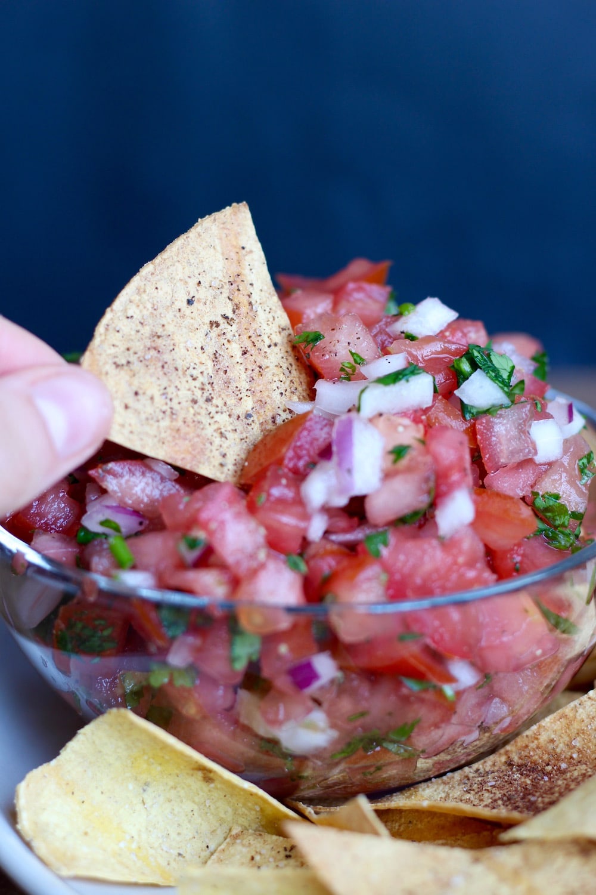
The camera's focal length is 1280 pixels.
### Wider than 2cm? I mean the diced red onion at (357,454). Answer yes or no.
No

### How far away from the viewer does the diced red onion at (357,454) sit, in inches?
That's 8.3in.

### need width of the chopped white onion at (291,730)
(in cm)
0.8cm or so.

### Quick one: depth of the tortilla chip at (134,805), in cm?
22.0cm from the camera.

